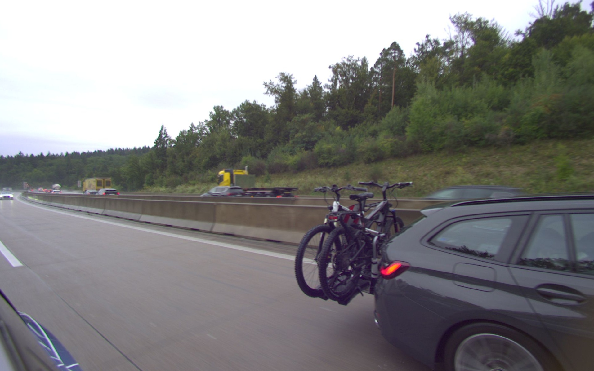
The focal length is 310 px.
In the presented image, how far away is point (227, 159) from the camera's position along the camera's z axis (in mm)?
76525

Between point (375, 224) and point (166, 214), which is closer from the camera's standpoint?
point (375, 224)

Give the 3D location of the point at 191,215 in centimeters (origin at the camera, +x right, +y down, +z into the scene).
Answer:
(-395, 110, 1148)

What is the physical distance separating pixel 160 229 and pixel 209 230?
3007 mm

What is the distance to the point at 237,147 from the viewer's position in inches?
2985

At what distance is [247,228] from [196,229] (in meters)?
2.76

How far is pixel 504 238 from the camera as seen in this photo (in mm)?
2015

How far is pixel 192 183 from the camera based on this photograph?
59403 millimetres

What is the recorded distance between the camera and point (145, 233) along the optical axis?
11.0m

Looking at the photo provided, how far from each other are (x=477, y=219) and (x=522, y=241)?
28 centimetres

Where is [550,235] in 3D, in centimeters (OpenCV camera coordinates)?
(234, 45, 291)

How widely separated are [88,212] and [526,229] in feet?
78.4

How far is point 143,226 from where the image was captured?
44.6 feet

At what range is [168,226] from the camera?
1240 centimetres

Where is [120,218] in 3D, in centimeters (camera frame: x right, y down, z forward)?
(-933, 169, 1615)

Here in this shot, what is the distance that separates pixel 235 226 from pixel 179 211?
3.62 meters

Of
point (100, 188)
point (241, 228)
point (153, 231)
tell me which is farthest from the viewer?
point (100, 188)

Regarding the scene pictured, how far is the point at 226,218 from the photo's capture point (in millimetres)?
10006

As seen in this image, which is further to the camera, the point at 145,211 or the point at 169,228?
the point at 145,211

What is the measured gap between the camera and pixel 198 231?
10.9 metres

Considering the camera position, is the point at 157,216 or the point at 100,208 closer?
the point at 157,216

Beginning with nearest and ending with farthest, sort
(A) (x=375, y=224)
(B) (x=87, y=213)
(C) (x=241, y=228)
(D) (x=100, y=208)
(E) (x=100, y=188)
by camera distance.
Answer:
(A) (x=375, y=224)
(C) (x=241, y=228)
(D) (x=100, y=208)
(B) (x=87, y=213)
(E) (x=100, y=188)

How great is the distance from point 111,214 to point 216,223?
1066cm
